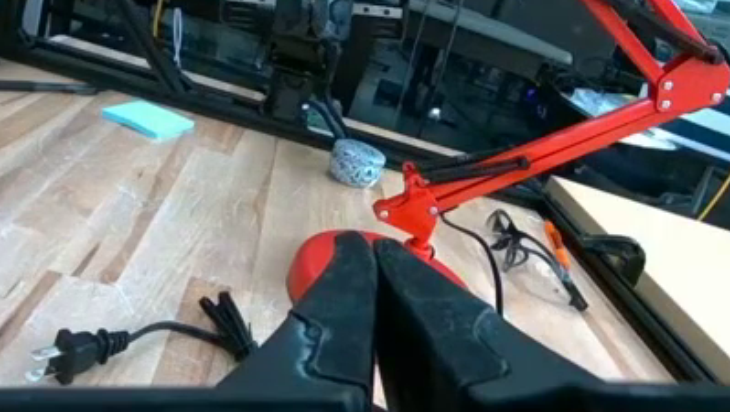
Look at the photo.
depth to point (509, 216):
73 cm.
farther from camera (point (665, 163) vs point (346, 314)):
Point (665, 163).
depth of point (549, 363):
6 cm.
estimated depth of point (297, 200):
59 cm.
